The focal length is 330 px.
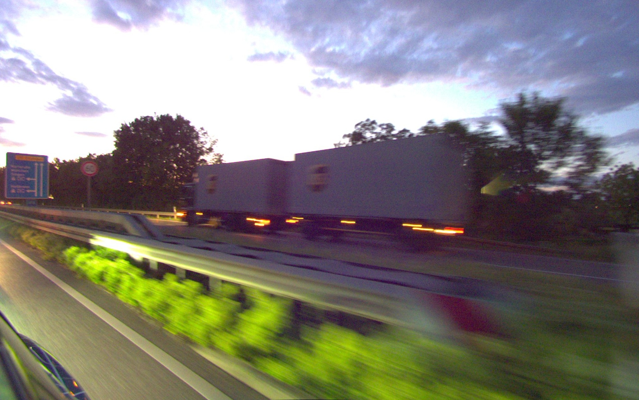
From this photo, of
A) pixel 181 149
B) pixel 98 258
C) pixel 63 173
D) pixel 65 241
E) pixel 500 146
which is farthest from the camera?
pixel 63 173

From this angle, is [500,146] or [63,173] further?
[63,173]

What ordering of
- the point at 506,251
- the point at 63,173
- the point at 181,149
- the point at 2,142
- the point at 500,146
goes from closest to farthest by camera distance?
the point at 506,251 < the point at 500,146 < the point at 2,142 < the point at 181,149 < the point at 63,173

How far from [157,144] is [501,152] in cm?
3377

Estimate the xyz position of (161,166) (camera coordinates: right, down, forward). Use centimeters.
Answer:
(-1614, -330, 3514)

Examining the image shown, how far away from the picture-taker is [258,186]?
57.2 feet

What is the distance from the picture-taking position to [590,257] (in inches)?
432

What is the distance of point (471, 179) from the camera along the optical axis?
11161 mm

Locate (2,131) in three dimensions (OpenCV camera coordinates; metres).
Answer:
(-22.16, -4.63, 23.60)

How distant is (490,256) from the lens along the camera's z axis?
11.0m

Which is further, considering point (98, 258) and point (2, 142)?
point (2, 142)

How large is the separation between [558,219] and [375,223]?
833 cm

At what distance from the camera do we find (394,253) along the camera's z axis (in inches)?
447

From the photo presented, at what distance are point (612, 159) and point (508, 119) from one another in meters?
4.43

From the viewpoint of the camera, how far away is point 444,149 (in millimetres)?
10589

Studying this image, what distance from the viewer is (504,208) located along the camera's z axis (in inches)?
635

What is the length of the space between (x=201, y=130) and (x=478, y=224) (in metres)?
34.4

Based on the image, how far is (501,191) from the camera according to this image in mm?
17664

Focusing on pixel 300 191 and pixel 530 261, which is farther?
pixel 300 191

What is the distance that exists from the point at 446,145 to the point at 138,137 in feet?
124

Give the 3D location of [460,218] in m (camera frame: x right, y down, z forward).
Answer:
(4.58, 0.59, 10.39)

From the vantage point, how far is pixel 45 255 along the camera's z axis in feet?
27.6

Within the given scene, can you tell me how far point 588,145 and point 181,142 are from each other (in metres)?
36.7
